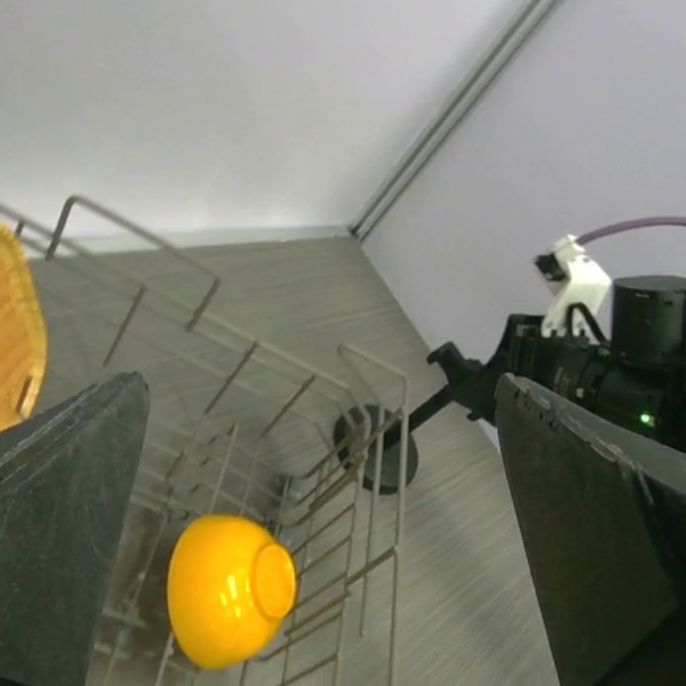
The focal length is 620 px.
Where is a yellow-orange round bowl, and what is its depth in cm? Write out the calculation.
Pixel: (232, 582)
Opposite edges: (167, 592), (295, 592)
Apparent size = 295 - 167 = 128 px
True size ≈ 9.6 cm
Distance = focal length * true size / apparent size = 620 * 9.6 / 128 = 46.5 cm
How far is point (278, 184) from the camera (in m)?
0.87
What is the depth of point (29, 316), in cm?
48.3
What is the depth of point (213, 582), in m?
0.43
